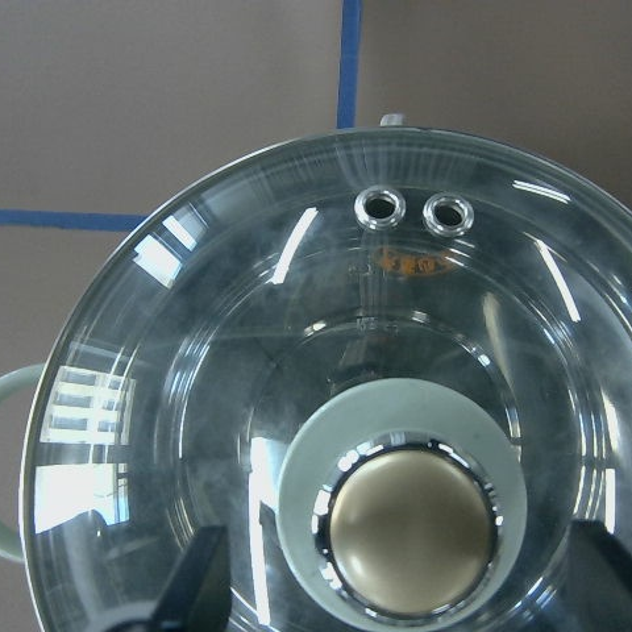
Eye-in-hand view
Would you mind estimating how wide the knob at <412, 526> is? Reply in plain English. The width of the knob at <412, 526> is 3.9 centimeters.
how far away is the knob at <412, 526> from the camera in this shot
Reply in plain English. The camera is separated from the knob at <412, 526> by 14.0 centimeters.
